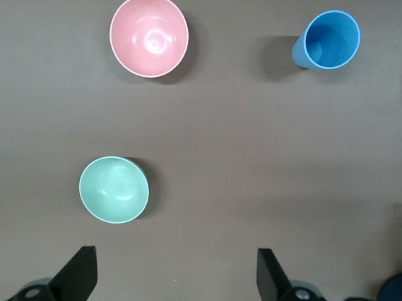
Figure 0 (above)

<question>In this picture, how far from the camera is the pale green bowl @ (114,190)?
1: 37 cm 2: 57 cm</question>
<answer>2</answer>
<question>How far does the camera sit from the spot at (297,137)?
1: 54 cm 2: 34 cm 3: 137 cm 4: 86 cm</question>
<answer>1</answer>
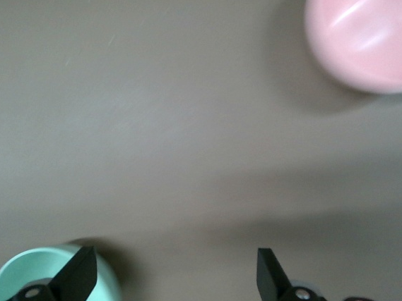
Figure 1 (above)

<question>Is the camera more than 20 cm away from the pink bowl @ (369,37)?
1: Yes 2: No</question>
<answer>1</answer>
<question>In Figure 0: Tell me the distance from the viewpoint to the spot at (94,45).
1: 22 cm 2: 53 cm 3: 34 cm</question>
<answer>2</answer>
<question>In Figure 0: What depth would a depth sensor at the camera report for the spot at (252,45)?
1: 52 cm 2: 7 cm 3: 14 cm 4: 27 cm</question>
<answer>1</answer>
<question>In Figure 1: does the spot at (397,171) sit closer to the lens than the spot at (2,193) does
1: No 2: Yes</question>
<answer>2</answer>
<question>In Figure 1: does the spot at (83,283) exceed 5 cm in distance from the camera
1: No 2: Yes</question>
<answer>2</answer>
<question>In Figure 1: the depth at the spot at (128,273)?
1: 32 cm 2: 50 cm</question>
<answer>1</answer>
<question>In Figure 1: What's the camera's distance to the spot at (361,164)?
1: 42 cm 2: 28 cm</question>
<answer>2</answer>
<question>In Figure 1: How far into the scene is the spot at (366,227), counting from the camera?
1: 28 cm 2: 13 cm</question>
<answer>1</answer>
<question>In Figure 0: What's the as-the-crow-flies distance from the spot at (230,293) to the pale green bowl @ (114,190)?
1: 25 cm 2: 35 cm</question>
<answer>2</answer>
